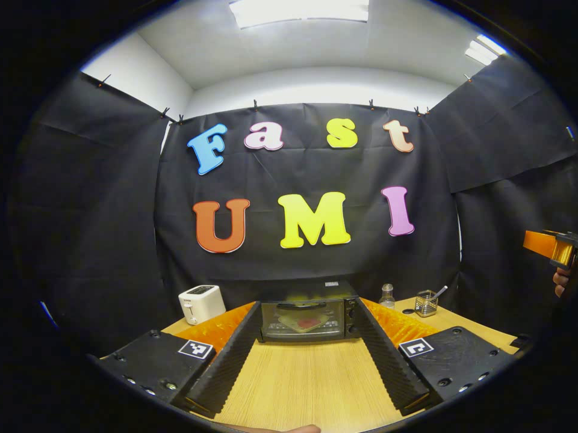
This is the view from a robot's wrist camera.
Report the point-to-point distance between point (463,204) and the spot located at (387,287). Measure in centimetres. approximately 78.9 cm
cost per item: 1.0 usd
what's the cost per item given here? the cost per item is 1.0 usd.
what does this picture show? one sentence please a fisheye view from a gripper over a wooden table with some kitchen things on it, in front of a black curtain with colorful letters.
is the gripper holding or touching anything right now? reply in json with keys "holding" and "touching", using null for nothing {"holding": null, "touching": null}
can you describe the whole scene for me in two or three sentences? the camera looks out between two gripper fingers at a light wooden table with a small dark oven, a white toaster-like appliance and a few small items on the right. black cloth hangs behind it with big colorful letters spelling "fast umi". part of another orange and black device and someone's fingers show at the right edge, and there's a bit of a hand at the bottom.
